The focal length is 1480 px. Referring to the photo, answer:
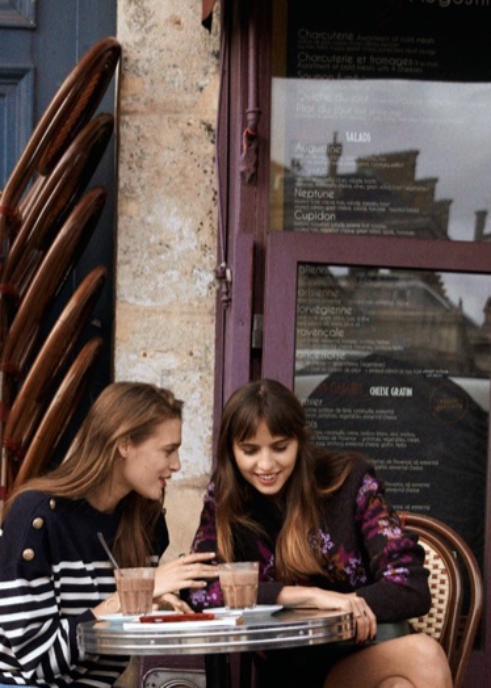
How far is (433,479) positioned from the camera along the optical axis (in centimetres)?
479

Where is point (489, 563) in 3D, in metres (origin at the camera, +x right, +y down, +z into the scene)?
(0.76, 0.69, 4.64)

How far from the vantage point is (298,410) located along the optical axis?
147 inches

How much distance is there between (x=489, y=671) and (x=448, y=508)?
543 mm

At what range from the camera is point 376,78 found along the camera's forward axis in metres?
5.01

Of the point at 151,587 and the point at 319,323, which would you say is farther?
the point at 319,323

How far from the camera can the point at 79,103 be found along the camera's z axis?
14.5 ft

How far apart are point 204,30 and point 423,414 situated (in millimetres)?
1410

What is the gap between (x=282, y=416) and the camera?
3.67 metres

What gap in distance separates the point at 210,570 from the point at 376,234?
5.99 feet

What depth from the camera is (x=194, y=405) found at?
15.4ft

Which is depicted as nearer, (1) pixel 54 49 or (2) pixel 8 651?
(2) pixel 8 651

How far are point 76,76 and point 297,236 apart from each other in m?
0.85

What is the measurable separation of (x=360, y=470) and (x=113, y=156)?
157cm

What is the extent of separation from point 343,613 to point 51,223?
1.73m

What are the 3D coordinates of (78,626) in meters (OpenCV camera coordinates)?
(-0.38, 0.65, 3.35)

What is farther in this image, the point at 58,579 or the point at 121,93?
the point at 121,93

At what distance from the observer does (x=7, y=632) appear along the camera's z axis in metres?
3.42

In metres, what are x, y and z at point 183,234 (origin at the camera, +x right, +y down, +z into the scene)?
(-0.20, -0.35, 4.78)

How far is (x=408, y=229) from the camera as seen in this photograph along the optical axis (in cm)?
496

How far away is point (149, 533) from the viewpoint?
12.0ft
